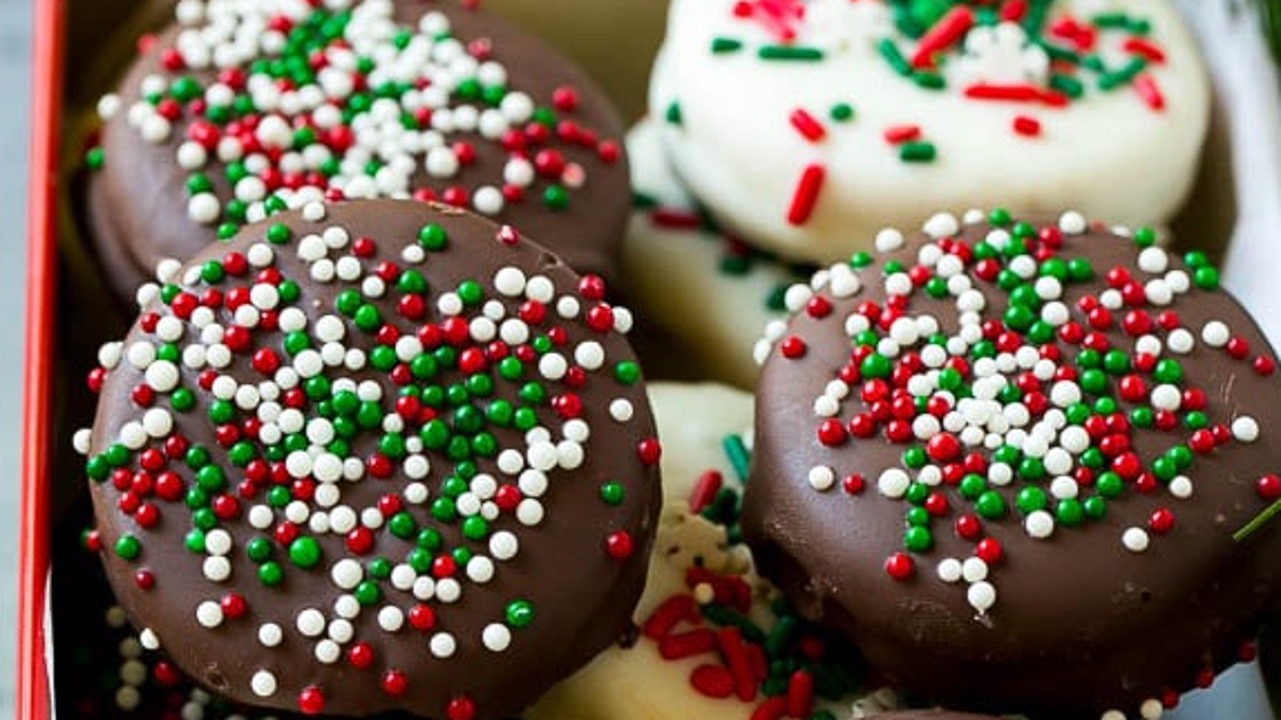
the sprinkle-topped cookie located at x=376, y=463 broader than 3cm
yes

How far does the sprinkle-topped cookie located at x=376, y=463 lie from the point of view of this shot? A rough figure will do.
39cm

